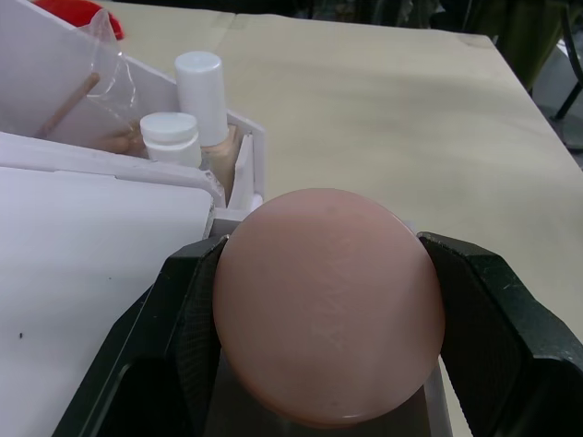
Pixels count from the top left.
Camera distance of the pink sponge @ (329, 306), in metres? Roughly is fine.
0.07 metres from the camera.
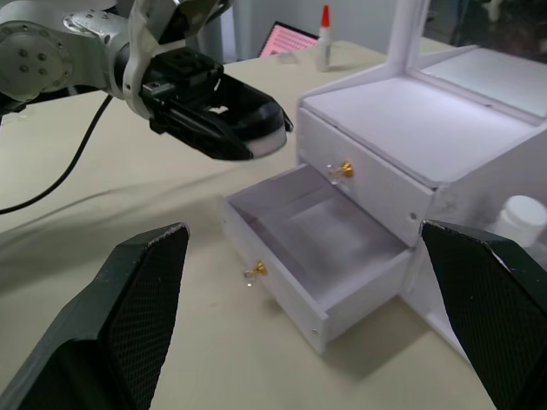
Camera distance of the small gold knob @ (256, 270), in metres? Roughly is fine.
0.28 metres from the camera.
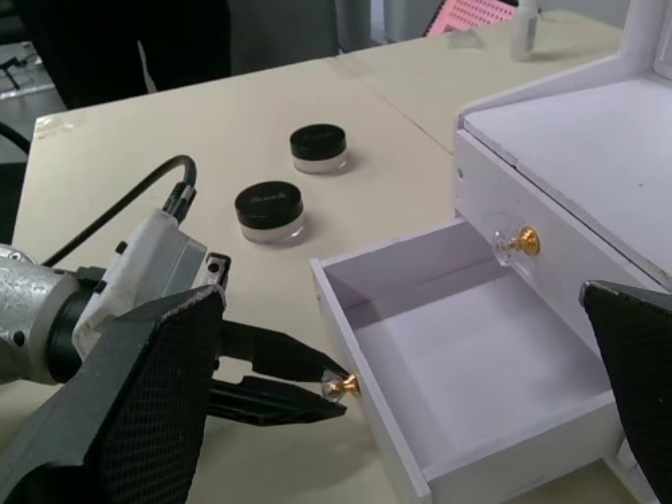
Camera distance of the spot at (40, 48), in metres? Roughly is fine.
0.93 metres from the camera.
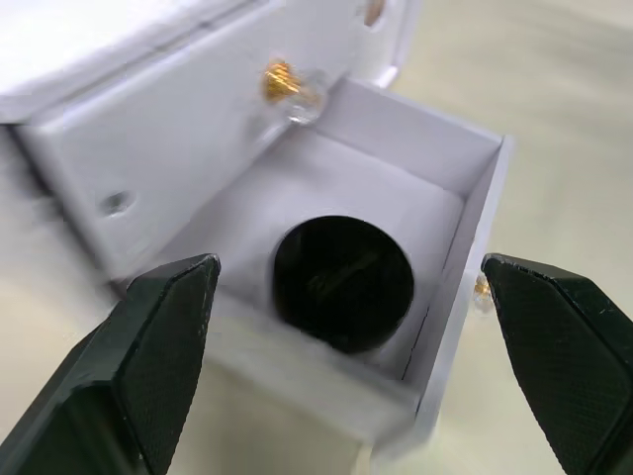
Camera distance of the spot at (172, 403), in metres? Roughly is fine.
0.07 metres from the camera.
